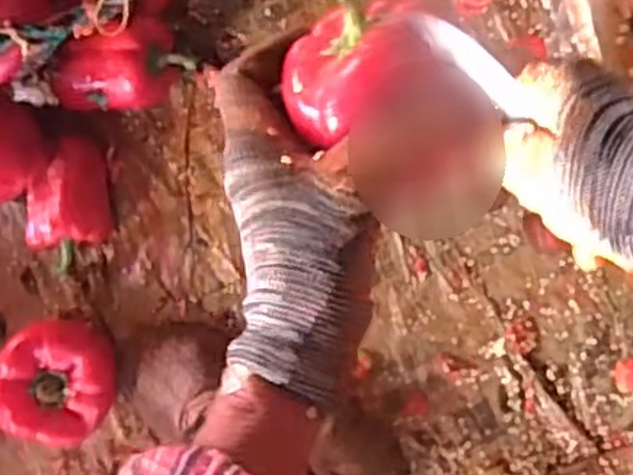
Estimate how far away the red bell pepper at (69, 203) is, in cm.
76.1
